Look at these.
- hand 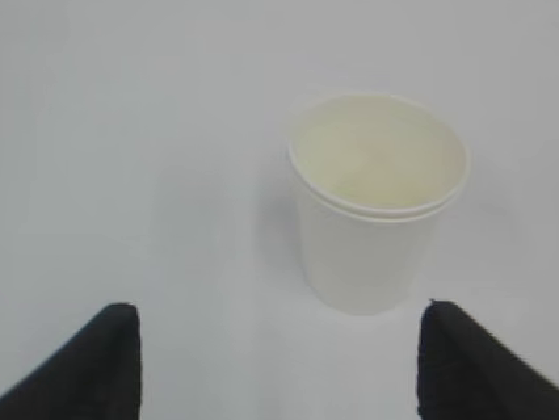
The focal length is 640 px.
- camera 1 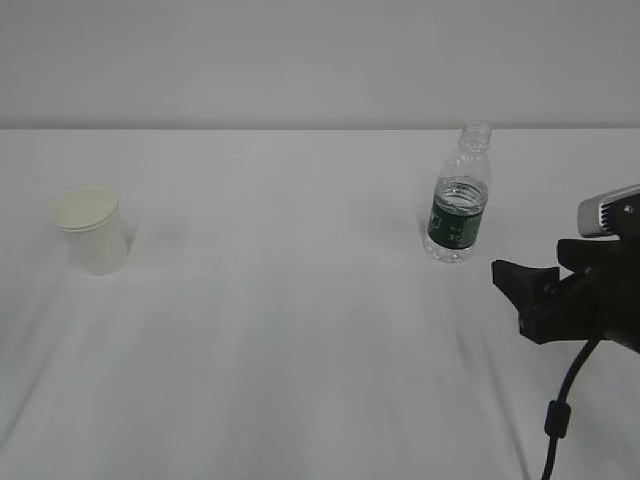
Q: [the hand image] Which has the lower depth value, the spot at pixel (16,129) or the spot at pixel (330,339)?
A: The spot at pixel (330,339).
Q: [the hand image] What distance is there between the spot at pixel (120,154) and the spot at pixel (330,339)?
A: Roughly 0.169 metres.
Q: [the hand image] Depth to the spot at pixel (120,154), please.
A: Roughly 0.378 metres.
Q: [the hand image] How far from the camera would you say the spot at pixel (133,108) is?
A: Roughly 0.408 metres.
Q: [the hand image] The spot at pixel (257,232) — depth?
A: Roughly 0.339 metres.
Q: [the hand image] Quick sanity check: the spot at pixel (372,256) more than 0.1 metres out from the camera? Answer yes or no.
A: Yes.
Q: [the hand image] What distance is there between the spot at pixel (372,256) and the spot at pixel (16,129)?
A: Roughly 0.249 metres.
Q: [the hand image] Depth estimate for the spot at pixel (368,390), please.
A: Roughly 0.280 metres.
